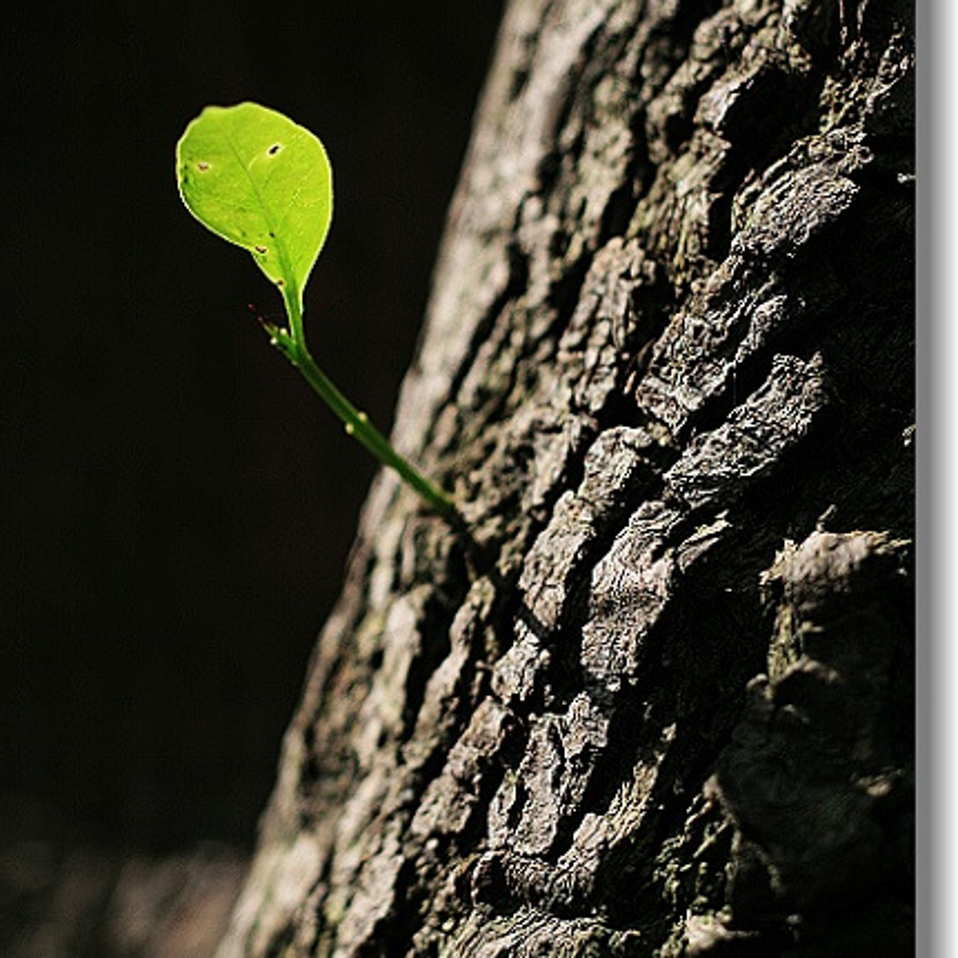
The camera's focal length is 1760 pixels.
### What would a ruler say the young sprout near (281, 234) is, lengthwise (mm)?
Probably 81 mm.

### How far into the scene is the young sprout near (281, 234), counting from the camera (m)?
0.306 m from the camera.

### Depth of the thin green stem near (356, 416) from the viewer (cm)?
It's about 32.4 cm away.

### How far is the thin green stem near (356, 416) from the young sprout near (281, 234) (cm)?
Estimated: 3.8 cm.

